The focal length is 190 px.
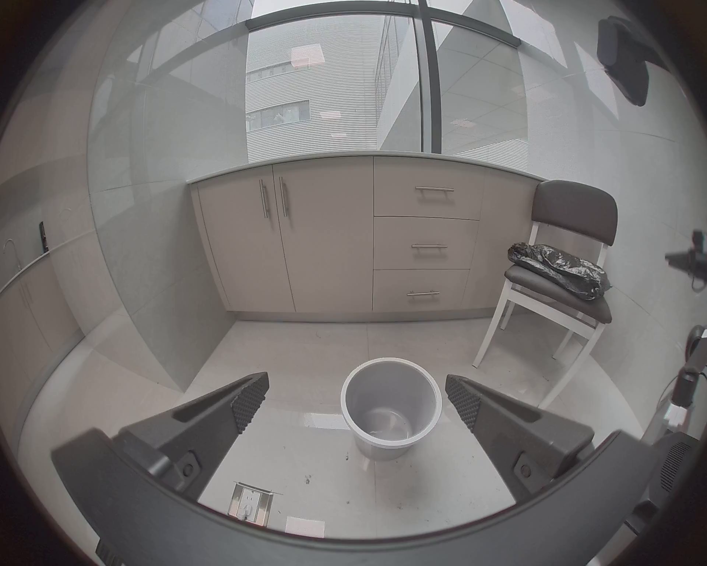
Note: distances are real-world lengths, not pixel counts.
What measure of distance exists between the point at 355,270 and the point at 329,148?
0.832m

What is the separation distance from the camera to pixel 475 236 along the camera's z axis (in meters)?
0.711

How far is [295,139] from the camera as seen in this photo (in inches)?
38.70

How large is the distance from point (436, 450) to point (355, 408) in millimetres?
293

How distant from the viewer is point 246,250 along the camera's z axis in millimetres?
759

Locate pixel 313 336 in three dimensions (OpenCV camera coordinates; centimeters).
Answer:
(-20.1, 26.5, 91.7)

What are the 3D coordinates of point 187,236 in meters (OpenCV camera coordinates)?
(-0.708, -0.203, 0.639)

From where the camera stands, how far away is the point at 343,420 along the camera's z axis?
0.551 m

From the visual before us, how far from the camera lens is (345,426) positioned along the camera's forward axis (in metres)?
0.530

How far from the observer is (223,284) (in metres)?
0.839

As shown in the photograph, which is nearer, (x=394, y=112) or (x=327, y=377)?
(x=327, y=377)

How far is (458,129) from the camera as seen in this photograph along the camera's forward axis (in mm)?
869

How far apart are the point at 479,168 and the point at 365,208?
483mm

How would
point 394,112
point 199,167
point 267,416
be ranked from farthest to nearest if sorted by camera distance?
point 394,112 > point 199,167 > point 267,416

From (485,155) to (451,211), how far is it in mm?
777

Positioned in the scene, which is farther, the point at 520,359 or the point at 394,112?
the point at 394,112

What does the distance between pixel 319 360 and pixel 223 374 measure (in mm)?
437

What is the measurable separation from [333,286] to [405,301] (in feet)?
1.127

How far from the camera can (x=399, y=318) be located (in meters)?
0.990

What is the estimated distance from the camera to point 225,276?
0.820m

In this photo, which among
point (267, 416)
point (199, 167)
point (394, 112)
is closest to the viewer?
point (267, 416)

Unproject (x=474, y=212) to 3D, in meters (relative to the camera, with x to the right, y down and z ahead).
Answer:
(0.487, -0.287, 0.664)

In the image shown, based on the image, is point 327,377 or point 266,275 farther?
point 266,275
